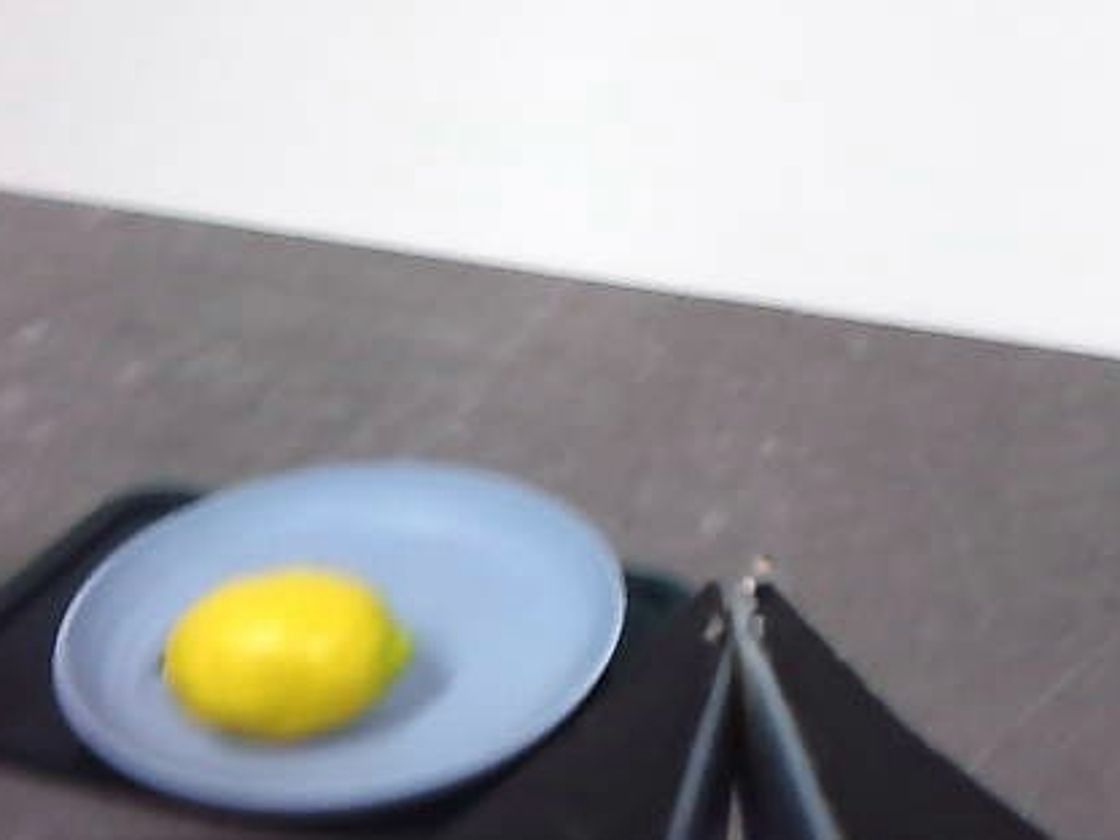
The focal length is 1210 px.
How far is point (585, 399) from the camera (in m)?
0.691
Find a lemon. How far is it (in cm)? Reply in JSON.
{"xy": [286, 652], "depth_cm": 40.3}
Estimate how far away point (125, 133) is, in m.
0.867
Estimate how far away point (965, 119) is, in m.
0.768
